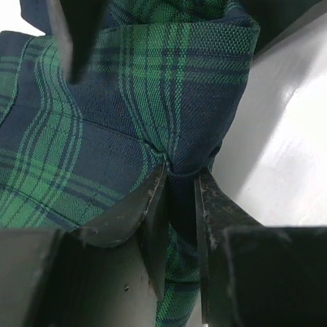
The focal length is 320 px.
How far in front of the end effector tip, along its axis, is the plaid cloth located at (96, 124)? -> 1.2 in
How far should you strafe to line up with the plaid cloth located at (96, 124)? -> left 1.8 in
